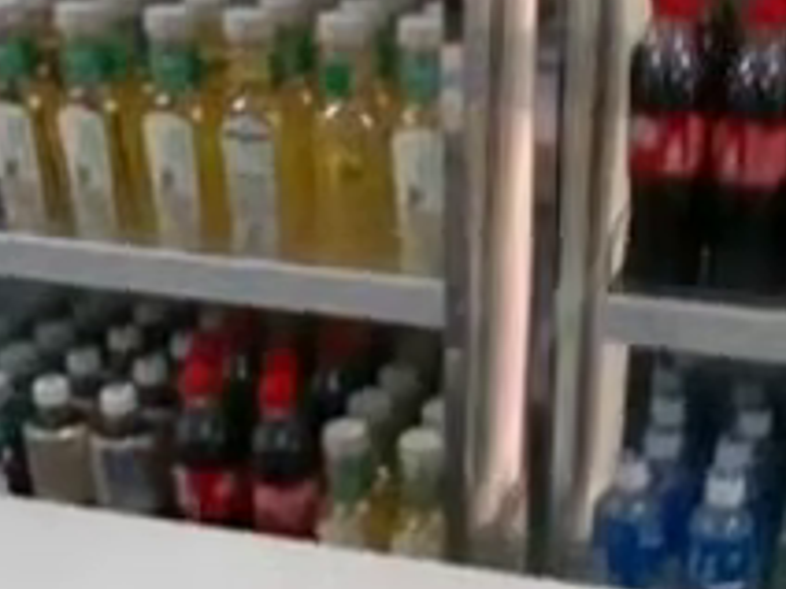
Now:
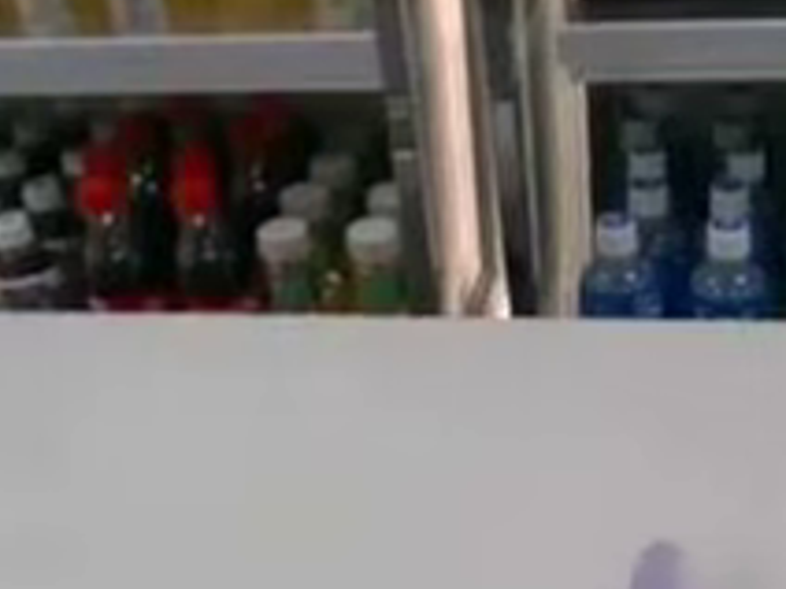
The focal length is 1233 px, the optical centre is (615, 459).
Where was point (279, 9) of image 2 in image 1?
[371, 251]
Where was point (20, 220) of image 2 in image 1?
[127, 392]
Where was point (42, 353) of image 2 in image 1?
[141, 545]
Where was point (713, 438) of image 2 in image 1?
out of view
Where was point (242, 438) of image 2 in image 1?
out of view
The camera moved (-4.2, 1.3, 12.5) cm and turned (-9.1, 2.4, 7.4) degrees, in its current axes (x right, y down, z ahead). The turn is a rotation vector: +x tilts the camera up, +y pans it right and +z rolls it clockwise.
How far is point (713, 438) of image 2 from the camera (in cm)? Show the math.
Same point in image 1: out of view, so can't triangulate
Estimated depth ≈ 29.7 cm
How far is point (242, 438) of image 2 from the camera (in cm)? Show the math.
Same point in image 1: out of view, so can't triangulate
Estimated depth ≈ 30.4 cm
